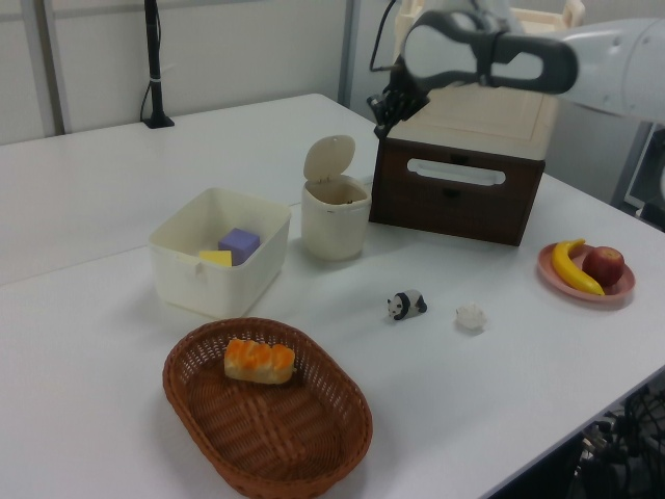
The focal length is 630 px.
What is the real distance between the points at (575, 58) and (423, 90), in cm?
35.0
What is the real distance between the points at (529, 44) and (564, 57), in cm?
4.7
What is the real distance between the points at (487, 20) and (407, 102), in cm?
25.3
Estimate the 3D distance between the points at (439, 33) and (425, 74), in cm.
5.5
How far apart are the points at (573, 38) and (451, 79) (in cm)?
16.5
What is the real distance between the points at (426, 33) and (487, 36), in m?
0.09
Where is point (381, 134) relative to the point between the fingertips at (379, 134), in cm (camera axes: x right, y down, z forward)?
0.2, 0.3, -1.8
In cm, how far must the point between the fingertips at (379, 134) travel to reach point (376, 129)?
2.0
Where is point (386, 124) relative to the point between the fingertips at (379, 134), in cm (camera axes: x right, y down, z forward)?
0.7, -1.0, -4.6
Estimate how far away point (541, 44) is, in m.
0.71
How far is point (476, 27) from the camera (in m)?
0.83
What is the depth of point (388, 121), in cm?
110.3
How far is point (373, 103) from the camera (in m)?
1.05
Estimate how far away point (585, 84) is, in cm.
70.8
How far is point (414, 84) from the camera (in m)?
1.01
